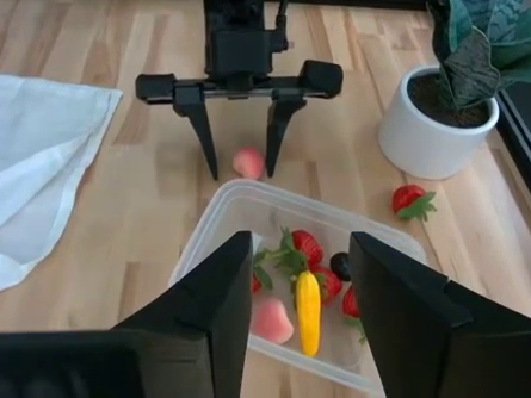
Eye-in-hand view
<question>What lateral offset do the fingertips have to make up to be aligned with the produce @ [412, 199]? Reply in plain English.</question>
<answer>That's 119 mm to the right.</answer>
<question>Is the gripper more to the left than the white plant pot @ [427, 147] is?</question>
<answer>Yes.</answer>
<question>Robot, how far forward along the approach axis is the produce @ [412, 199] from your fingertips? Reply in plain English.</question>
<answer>Roughly 240 mm.</answer>
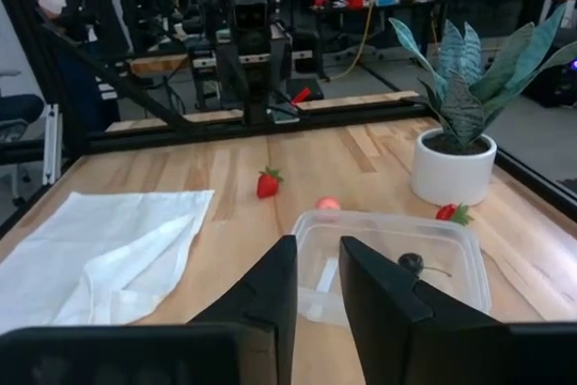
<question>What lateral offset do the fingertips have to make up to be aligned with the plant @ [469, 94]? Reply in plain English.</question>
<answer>That's 182 mm to the right.</answer>
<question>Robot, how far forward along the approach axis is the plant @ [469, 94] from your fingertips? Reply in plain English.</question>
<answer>Roughly 297 mm.</answer>
